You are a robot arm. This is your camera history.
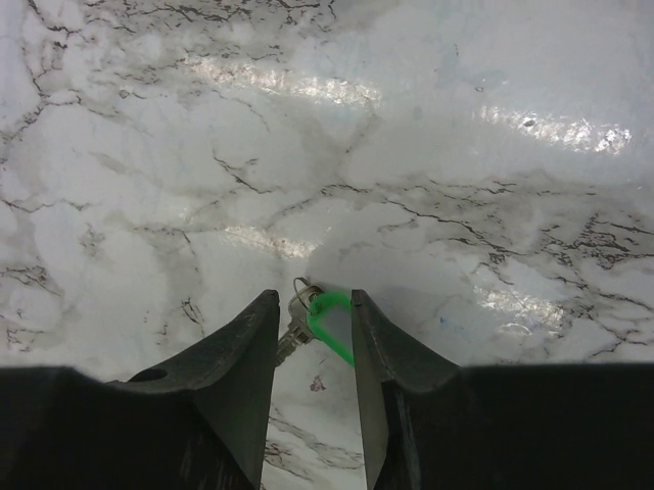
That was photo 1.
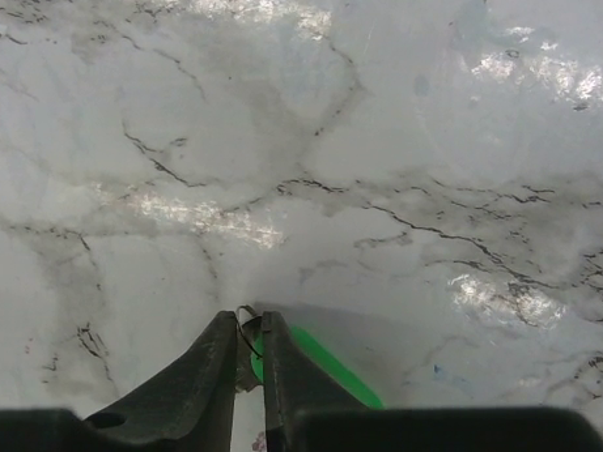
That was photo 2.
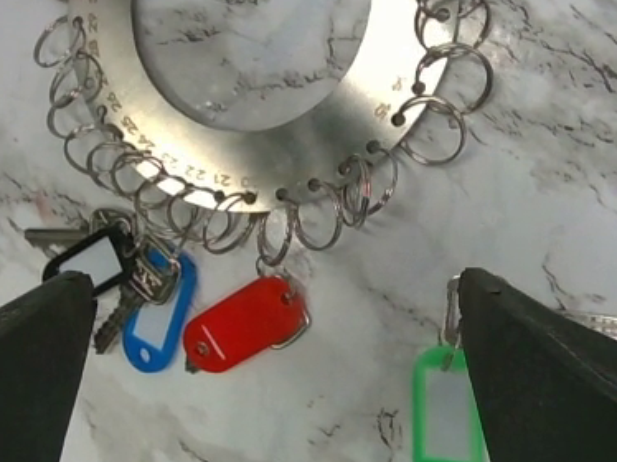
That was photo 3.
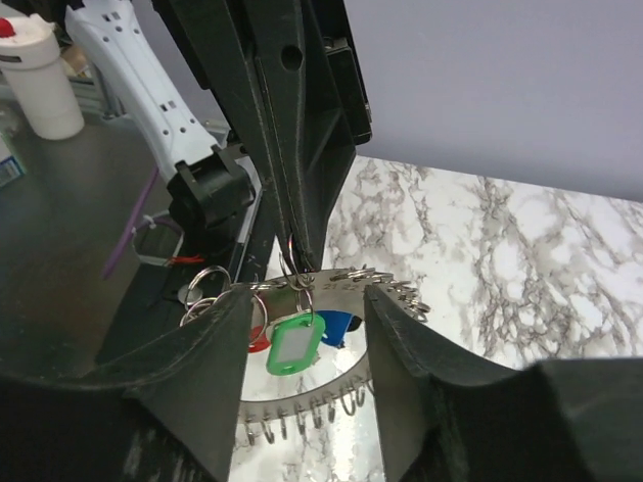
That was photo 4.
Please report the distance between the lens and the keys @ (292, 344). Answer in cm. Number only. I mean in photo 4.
17.1
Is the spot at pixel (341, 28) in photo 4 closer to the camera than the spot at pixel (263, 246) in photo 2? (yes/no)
no
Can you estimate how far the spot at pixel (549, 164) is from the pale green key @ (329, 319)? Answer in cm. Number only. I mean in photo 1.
10.3
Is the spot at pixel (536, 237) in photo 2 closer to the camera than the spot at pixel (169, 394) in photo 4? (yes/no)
no
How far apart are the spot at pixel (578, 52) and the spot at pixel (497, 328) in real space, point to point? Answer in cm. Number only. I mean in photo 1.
10.1
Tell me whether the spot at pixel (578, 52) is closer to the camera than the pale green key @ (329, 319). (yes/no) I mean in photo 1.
yes
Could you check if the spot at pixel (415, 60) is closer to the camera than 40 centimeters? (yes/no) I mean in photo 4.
no
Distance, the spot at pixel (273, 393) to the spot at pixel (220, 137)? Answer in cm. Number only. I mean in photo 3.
9.1
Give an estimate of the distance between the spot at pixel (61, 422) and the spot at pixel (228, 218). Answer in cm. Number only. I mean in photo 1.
14.5
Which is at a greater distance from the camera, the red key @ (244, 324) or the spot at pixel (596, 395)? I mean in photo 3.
red key @ (244, 324)
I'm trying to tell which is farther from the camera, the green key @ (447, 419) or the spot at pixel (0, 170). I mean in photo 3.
spot at pixel (0, 170)
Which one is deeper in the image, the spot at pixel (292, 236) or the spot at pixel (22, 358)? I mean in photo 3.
spot at pixel (292, 236)
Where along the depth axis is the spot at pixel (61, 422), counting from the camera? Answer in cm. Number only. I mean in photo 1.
3.5
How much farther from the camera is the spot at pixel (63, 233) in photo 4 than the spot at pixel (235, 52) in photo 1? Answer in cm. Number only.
38.4
